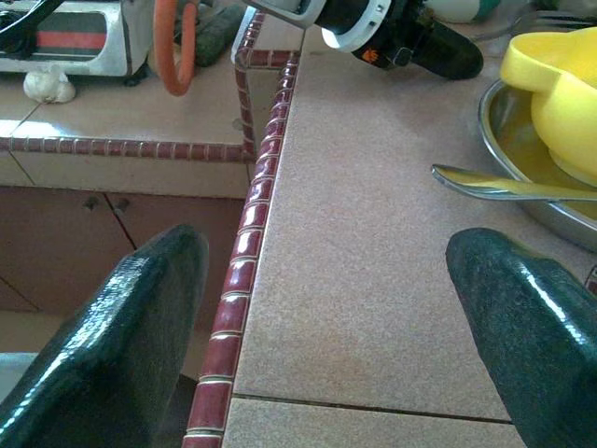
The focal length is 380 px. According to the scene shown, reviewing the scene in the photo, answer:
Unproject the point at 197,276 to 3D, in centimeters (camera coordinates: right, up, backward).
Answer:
(-2.5, -1.4, -9.2)

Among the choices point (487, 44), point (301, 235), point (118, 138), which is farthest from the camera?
point (118, 138)

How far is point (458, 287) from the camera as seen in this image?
0.094 meters

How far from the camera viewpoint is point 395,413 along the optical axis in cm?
14.2

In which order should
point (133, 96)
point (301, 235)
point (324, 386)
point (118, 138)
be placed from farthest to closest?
1. point (133, 96)
2. point (118, 138)
3. point (301, 235)
4. point (324, 386)

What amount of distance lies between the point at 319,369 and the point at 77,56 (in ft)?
1.694

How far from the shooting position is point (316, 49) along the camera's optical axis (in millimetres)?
336

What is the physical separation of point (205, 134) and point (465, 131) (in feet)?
0.951

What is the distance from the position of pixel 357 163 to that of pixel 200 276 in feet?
0.525

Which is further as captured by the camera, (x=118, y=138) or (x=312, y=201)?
(x=118, y=138)

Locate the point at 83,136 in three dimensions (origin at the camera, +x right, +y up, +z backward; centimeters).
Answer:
(-25.6, 9.9, -44.7)

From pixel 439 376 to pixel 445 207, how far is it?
0.094 meters

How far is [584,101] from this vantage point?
17.9 centimetres

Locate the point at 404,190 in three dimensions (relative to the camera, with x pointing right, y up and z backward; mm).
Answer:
(62, 16, -217)

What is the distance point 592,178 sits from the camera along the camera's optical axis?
20.7cm

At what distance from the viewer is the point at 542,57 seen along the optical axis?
215 mm

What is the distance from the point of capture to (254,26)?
14.63 inches

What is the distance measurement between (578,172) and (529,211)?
45 mm

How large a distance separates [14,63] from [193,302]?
1.874 feet

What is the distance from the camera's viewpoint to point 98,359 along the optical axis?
5.4cm

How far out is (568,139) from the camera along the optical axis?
19.2 cm

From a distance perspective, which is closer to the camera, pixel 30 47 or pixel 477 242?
pixel 477 242

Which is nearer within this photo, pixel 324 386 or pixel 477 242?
pixel 477 242
